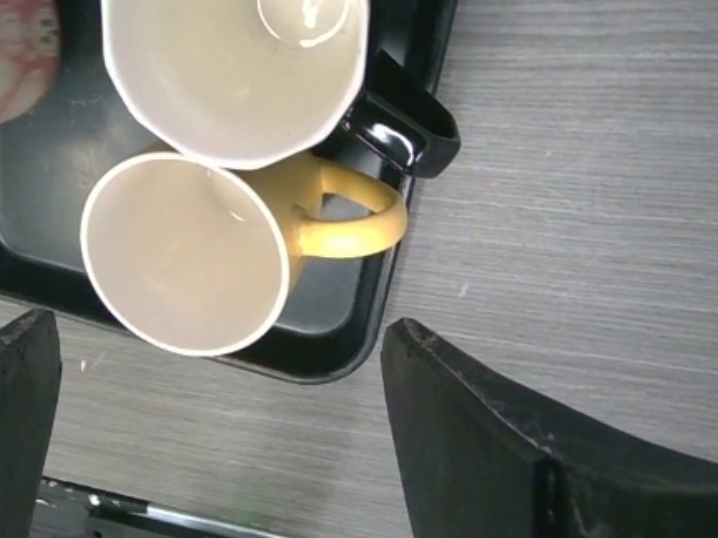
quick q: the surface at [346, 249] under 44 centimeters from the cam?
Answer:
yes
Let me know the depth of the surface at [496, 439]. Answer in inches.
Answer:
about 3.6 inches
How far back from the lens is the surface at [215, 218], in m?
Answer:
about 0.331 meters
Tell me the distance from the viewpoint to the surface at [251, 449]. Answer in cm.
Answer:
about 42.0 centimeters
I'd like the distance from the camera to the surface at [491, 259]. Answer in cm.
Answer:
about 34.7 centimeters
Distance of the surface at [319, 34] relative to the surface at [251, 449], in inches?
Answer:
about 9.5 inches
